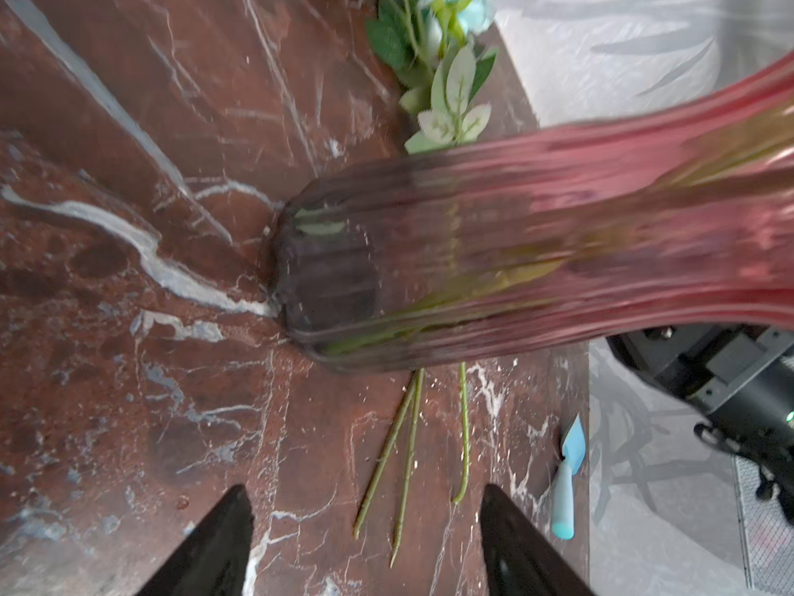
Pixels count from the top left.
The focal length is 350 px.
### Sweeping your eyes across from the left edge, would the pink vase be seen before or after the midpoint?
after

### If the gripper was sweeping leftward in the camera view to line up with the pink vase and stopped now, which describes its error, stopped short or overshot?
overshot

